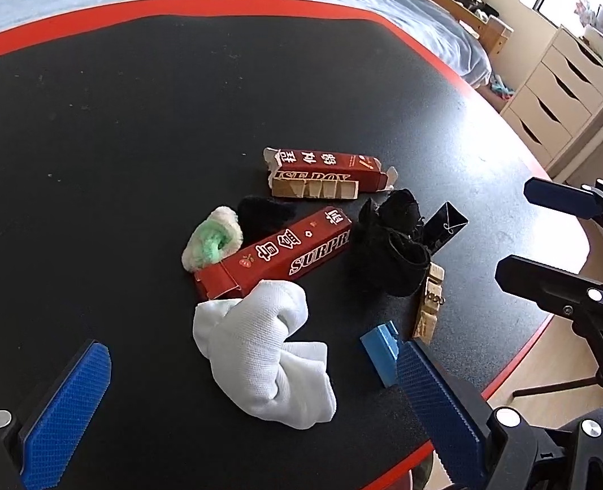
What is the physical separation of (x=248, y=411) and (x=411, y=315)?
0.116 m

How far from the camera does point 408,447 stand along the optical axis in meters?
0.156

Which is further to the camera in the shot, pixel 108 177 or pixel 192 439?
pixel 108 177

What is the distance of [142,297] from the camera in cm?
15.6

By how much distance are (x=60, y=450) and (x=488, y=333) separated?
0.242 m

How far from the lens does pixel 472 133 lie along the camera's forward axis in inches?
13.79

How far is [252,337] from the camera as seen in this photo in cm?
12.2

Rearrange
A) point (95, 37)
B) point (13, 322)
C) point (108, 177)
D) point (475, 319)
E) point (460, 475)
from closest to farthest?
point (460, 475)
point (13, 322)
point (108, 177)
point (475, 319)
point (95, 37)

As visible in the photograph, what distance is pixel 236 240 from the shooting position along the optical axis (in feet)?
0.560

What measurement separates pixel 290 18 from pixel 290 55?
0.117 meters

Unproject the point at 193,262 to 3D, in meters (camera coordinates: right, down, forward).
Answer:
(-0.052, 0.008, 0.162)

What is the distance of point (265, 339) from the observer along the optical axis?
4.88 inches

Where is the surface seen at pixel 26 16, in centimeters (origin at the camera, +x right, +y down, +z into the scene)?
(-46.0, -41.1, 36.2)

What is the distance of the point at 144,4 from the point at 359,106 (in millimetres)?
294

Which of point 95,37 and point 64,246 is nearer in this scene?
point 64,246

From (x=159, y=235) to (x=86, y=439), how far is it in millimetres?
112

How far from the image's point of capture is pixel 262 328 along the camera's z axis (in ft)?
0.407

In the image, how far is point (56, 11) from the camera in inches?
15.16

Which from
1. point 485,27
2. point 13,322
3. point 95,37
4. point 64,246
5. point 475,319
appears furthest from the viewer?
point 485,27

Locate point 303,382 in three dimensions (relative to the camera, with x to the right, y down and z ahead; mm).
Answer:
(2, 56, 135)

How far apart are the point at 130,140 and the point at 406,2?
1034 mm

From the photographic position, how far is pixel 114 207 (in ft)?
0.575
